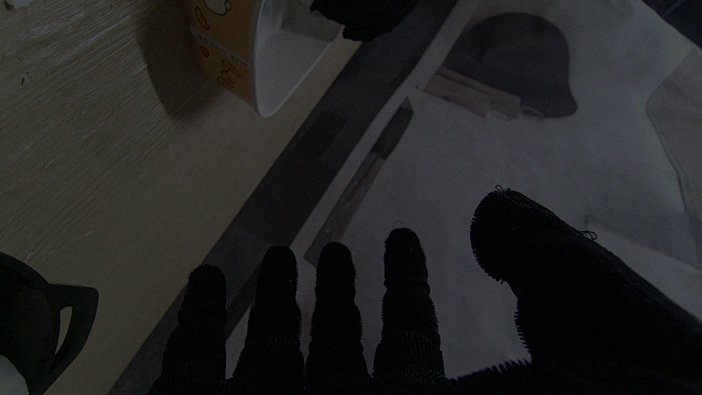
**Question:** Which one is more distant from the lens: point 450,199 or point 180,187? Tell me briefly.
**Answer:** Of point 450,199 and point 180,187, the more remote from the camera is point 450,199.

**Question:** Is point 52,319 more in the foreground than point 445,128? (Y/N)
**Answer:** Y.

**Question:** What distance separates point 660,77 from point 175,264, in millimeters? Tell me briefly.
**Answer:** From point 660,77 to point 175,264 it is 1157 mm.

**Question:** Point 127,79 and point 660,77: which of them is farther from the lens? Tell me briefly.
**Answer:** Of point 127,79 and point 660,77, the one sitting further away is point 660,77.

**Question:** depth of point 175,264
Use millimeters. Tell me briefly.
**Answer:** Point 175,264 sits 346 mm from the camera.

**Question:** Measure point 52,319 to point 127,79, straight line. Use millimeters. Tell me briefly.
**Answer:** A string stretched from point 52,319 to point 127,79 would measure 131 mm.

